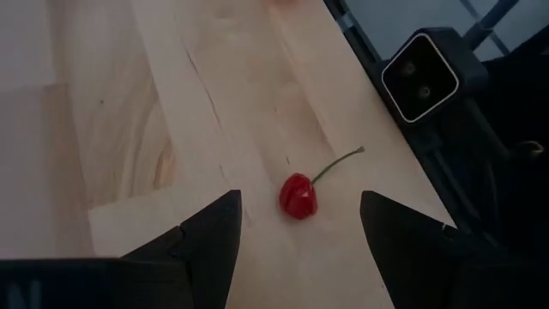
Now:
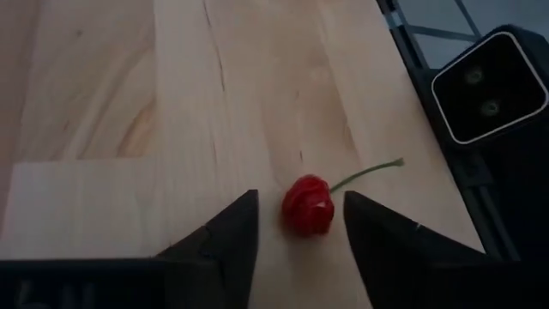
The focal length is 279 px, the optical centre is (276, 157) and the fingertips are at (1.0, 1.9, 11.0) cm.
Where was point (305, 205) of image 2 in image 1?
[295, 197]
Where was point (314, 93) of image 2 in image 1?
[288, 105]
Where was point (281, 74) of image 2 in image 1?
[260, 95]
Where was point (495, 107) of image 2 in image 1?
[428, 91]
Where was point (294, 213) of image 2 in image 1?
[289, 203]
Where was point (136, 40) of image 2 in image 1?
[145, 96]
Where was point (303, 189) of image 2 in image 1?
[292, 185]
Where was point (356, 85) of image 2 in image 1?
[322, 91]
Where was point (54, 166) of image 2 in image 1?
[114, 207]
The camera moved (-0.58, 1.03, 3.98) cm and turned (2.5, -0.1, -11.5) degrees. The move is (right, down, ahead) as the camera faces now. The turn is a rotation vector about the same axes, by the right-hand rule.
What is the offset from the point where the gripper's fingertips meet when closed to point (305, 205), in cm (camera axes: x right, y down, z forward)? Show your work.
In image 1: (295, 197)
Lens distortion: small
Corrected for the turn = (295, 197) rotated by (-2.5, 0.1, 11.5) degrees = (286, 213)
Shift in x = 286 − 305 = -19 px
Pixels from centre = 286 − 276 = 10 px
Depth = (focal length × move right − pixels from centre × move ahead) ÷ shift = (279 × (-0.58) − 10 × 3.98) ÷ (-19) = (-161.82 − 39.8) ÷ (-19) = -201.62 ÷ (-19) = 10.6 cm
Right of the camera = (x − centre x) × depth ÷ focal length = (305 − 276) × 10.6 ÷ 279 = 1.1 cm
Down from the camera = (y − centre y) × depth ÷ focal length = (205 − 157) × 10.6 ÷ 279 = 1.8 cm
Offset = (right, down, depth) − fingertips = (1.1, 1.8, 10.6) − (1.0, 1.9, 11.0) = (0.1, -0.1, -0.4) cm
If I closed now, would that point be between the fingertips? yes
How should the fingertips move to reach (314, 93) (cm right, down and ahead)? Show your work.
In image 1: (288, 105)
Lens distortion: small
Corrected for the turn = (288, 105) rotated by (-2.5, 0.1, 11.5) degrees = (297, 121)
Shift in y = 121 − 93 = 28 px
Pixels from centre = 121 − 157 = -36 px
Depth = (focal length × move down − pixels from centre × move ahead) ÷ shift = (279 × 1.03 − (-36) × 3.98) ÷ 28 = (287.37 − (-143.28)) ÷ 28 = 430.65 ÷ 28 = 15.4 cm
Right of the camera = (x − centre x) × depth ÷ focal length = (314 − 276) × 15.4 ÷ 279 = 2.1 cm
Down from the camera = (y − centre y) × depth ÷ focal length = (93 − 157) × 15.4 ÷ 279 = -3.5 cm
Offset = (right, down, depth) − fingertips = (2.1, -3.5, 15.4) − (1.0, 1.9, 11.0) = (1.1, -5.4, 4.4) cm
If I closed now, would that point be between the fingertips? no
